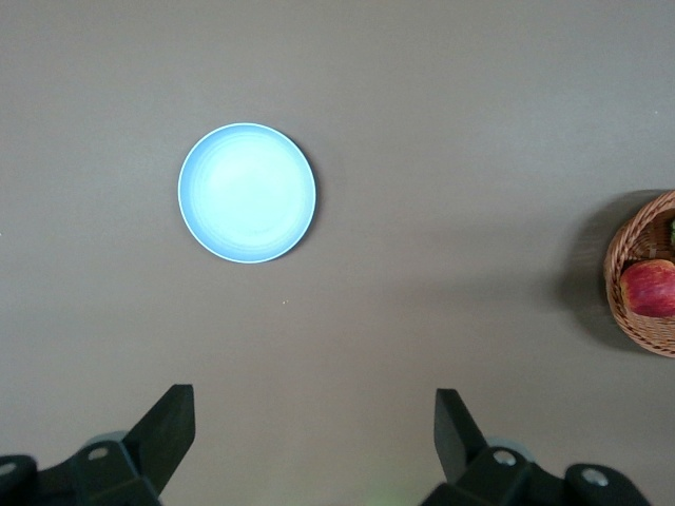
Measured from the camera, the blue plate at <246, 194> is 0.603 m away.
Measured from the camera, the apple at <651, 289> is 0.495 m away.
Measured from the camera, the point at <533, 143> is 0.584 m away.
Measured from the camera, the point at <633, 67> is 0.564 m away.
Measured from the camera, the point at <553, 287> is 0.618 m away.
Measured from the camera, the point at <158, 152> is 0.603 m away.
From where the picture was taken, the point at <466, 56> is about 0.568 m away.
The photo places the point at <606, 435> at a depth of 0.653 m.
